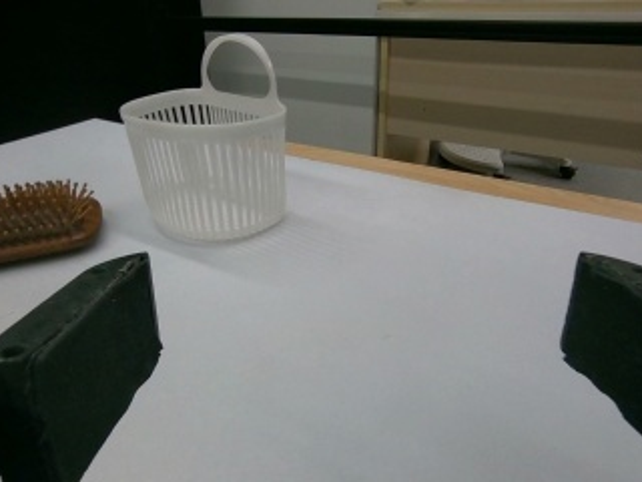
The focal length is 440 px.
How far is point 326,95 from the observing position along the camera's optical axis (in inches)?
61.40

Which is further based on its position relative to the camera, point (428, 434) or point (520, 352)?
point (520, 352)

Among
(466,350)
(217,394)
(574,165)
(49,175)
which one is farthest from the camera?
(574,165)

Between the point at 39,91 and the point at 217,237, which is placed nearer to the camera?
the point at 217,237

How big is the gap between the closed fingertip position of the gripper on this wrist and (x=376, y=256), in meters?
0.208

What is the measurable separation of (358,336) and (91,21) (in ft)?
5.210

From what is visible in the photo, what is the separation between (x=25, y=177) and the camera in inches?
18.65

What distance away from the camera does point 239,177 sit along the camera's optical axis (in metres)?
0.315

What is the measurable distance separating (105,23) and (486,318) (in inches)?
63.80

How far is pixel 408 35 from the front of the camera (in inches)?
42.10

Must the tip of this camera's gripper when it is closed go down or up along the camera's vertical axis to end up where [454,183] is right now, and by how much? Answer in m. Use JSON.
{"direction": "up", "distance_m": 0.070}

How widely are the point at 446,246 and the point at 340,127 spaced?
1332 millimetres

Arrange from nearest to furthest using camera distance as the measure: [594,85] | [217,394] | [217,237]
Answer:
[217,394] → [217,237] → [594,85]

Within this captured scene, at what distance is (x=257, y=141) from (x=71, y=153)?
35.8cm

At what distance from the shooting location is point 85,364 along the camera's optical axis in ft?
0.220

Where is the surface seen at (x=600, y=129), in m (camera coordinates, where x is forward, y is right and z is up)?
(1.220, 0.787, 0.313)

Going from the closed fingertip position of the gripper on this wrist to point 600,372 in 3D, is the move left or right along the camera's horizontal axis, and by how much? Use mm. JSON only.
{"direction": "right", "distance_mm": 44}

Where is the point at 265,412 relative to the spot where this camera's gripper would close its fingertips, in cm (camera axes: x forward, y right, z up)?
(9.2, -3.4, -7.4)

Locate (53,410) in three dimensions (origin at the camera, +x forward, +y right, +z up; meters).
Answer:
(0.060, -0.037, -0.024)

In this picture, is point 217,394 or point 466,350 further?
point 466,350

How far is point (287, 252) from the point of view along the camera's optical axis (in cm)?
32.7

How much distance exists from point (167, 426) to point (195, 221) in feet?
0.547

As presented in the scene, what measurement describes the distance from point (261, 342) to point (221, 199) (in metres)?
0.122

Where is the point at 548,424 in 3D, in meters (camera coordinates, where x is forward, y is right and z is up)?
(0.193, 0.101, -0.082)

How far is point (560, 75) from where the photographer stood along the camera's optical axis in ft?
3.945

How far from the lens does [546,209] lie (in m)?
0.375

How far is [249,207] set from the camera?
332mm
